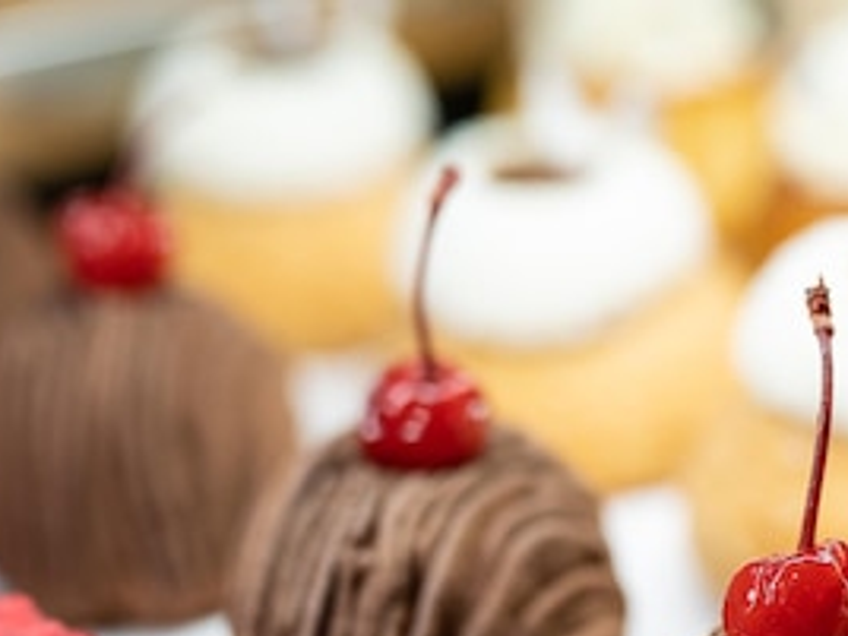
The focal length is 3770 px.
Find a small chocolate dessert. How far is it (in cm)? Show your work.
Location: (121, 431)
Edges: (118, 621), (128, 194)
Apparent span = √((128 − 118)² + (621 − 194)²) = 427 px
Actual span ≈ 7.2 cm
Distance = focal length × actual span ÷ apparent span = 3770 × 7.2 ÷ 427 = 63.6 cm
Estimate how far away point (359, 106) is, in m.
0.75
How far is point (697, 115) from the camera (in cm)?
77.3
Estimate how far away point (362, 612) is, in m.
0.55
